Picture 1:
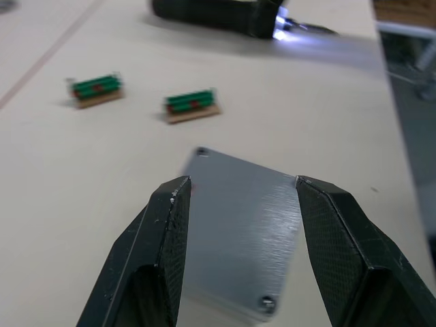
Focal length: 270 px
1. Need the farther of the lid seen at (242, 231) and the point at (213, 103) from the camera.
point at (213, 103)
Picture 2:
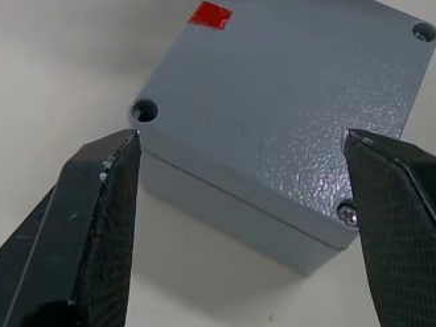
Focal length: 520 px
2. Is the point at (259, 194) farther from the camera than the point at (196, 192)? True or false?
False.
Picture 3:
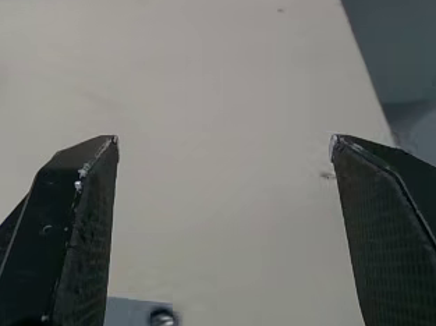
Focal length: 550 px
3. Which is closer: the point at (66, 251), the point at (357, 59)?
point at (66, 251)
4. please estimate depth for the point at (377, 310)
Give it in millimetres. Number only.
81
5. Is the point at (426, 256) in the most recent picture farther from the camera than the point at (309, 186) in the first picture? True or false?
False.
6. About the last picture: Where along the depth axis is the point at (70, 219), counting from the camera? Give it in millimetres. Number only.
67
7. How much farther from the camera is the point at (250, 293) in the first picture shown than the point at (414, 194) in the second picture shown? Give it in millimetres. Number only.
52
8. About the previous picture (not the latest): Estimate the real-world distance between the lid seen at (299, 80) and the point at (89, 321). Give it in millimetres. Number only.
110
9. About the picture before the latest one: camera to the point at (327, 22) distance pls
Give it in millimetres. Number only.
164
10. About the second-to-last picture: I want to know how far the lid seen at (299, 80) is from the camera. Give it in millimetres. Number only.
155
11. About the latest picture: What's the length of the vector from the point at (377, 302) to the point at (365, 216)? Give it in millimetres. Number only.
12
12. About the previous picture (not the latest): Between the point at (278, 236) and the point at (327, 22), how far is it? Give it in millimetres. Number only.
69
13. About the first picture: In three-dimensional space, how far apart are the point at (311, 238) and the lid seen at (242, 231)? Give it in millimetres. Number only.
57
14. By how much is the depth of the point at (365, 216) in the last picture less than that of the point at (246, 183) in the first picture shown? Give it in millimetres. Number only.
70
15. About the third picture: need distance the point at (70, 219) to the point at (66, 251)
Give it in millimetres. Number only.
5
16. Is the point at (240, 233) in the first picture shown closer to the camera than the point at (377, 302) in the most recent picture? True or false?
False.
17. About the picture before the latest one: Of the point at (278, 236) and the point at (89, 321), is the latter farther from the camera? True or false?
False.
